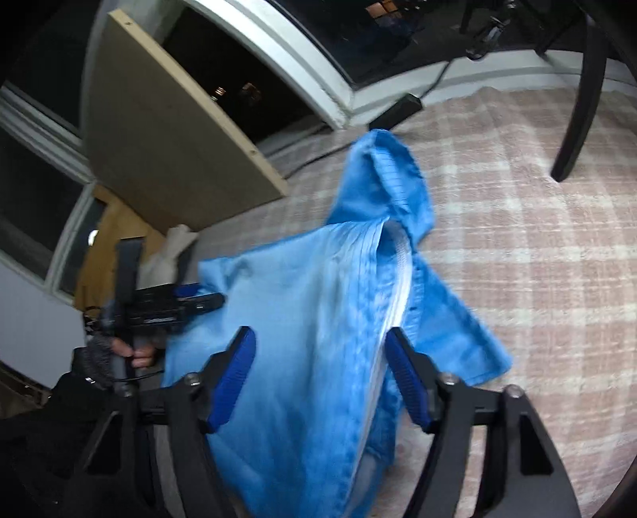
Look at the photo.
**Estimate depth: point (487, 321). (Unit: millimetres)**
156

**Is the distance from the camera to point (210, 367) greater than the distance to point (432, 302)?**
No

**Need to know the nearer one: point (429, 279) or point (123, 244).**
point (429, 279)

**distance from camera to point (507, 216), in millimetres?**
171

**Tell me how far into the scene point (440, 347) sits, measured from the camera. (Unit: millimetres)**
147

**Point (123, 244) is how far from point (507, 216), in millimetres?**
425

